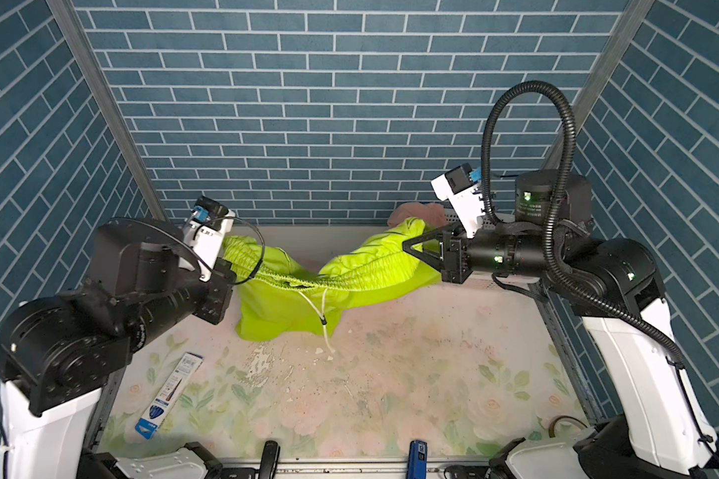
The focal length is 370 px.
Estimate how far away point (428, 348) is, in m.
0.964
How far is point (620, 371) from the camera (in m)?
0.394
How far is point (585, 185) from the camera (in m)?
0.381
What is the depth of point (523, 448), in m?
0.631
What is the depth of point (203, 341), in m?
0.976
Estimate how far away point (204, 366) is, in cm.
93.3
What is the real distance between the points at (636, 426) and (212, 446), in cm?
75.6
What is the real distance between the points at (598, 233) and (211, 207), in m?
0.930
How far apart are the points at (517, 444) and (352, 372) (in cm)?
38.4
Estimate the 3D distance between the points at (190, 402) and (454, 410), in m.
0.623
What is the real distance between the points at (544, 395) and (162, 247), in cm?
93.3
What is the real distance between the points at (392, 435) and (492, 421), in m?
0.235
